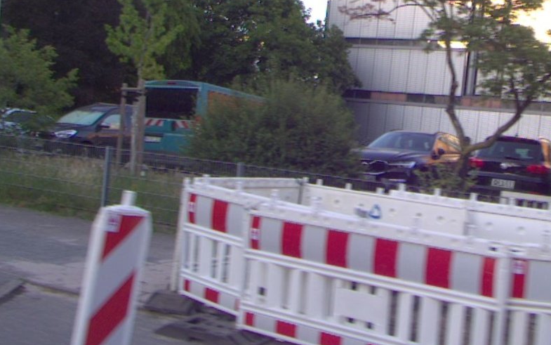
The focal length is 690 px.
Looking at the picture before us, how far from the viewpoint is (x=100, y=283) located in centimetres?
725

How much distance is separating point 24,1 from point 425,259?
4016 centimetres

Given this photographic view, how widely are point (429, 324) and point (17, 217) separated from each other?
718cm

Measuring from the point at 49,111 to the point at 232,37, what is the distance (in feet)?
97.1

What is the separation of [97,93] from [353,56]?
1941cm

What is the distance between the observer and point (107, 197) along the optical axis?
1175 cm

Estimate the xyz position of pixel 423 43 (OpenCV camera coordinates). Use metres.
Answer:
(1.93, -1.61, 8.85)

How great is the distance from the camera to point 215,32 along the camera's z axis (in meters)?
46.0

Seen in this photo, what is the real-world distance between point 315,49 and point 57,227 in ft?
107

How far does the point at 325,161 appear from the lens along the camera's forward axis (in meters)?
11.5

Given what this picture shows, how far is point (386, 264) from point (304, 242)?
68cm

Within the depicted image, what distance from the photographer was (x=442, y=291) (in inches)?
174

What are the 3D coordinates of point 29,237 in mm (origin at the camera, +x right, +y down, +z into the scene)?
(-3167, 839, 9695)

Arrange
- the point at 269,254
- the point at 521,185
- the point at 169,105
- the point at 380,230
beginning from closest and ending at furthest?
the point at 269,254 < the point at 380,230 < the point at 521,185 < the point at 169,105

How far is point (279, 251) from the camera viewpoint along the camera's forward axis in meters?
5.22

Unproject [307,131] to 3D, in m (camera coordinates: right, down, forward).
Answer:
(0.56, -0.64, 11.48)

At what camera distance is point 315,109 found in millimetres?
12183

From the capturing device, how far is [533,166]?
42.4 ft

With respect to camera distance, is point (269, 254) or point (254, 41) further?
point (254, 41)

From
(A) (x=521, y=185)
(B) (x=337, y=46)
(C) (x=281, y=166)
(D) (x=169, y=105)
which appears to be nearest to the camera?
(C) (x=281, y=166)

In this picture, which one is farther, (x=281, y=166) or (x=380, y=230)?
(x=281, y=166)

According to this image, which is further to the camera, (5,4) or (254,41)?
(254,41)

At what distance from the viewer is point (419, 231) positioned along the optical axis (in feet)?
23.4
